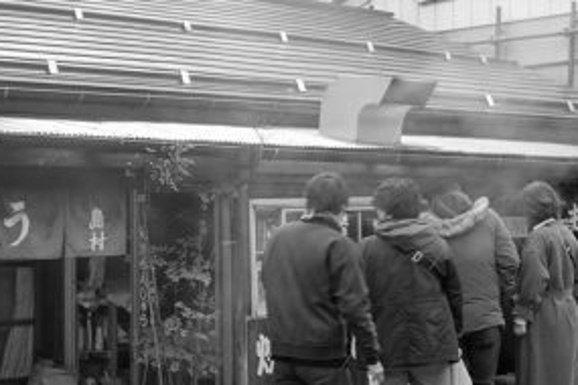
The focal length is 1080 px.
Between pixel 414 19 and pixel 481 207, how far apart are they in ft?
28.3

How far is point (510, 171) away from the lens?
10086 mm

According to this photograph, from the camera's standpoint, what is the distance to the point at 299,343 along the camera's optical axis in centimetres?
690

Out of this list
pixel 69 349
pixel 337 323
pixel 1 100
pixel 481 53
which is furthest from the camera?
pixel 481 53

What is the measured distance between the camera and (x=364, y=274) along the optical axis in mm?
7637

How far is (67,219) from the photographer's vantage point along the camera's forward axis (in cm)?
789

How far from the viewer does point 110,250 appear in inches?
318

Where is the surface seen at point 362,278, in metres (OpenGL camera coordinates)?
(0.47, -0.56, -6.98)

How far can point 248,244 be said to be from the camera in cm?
848

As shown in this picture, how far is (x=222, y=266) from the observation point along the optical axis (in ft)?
27.3

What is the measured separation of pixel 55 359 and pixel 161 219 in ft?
6.28

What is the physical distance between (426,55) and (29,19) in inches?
213

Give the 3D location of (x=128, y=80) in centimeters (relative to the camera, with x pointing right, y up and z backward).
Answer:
(-139, 98, -938)

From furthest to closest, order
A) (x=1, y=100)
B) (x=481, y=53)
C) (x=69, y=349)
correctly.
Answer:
(x=481, y=53) → (x=69, y=349) → (x=1, y=100)

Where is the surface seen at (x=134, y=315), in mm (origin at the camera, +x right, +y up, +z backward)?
(-1156, -920, -8060)

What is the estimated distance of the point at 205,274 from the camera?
8589mm

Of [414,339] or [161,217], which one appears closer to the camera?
[414,339]

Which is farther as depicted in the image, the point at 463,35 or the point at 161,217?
the point at 463,35

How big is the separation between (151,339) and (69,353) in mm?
2109

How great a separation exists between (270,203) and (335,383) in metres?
2.14

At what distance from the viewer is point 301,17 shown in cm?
1390

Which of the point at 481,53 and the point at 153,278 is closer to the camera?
the point at 153,278

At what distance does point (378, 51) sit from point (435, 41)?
1937 millimetres
